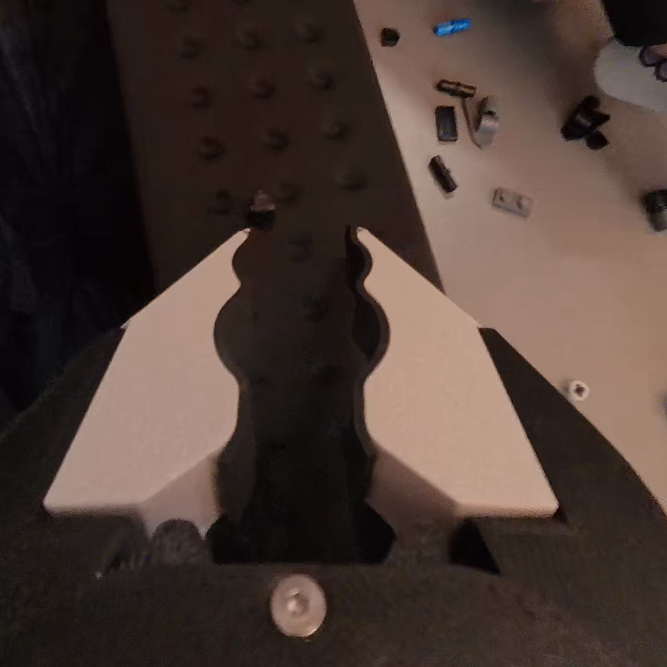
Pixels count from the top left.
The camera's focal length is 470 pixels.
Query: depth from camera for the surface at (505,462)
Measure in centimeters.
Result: ~7.3 centimeters
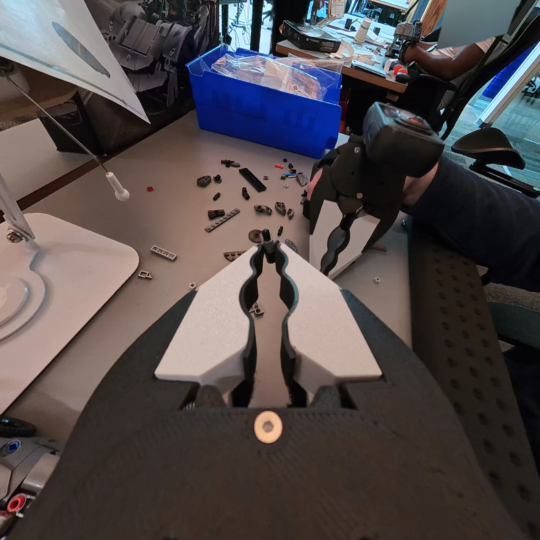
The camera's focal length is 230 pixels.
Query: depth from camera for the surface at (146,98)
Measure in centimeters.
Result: ~40.1 centimeters
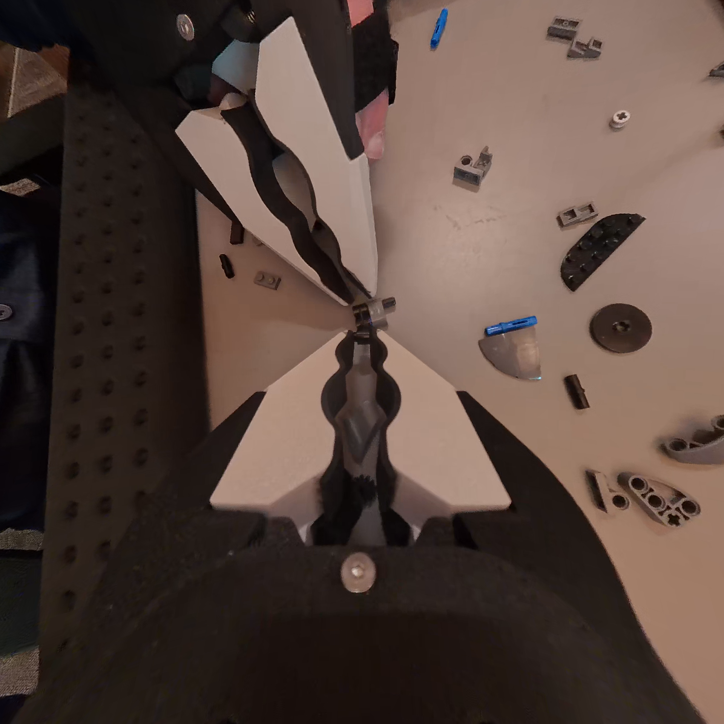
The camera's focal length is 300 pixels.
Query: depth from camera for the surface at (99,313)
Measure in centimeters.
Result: ~18.9 centimeters
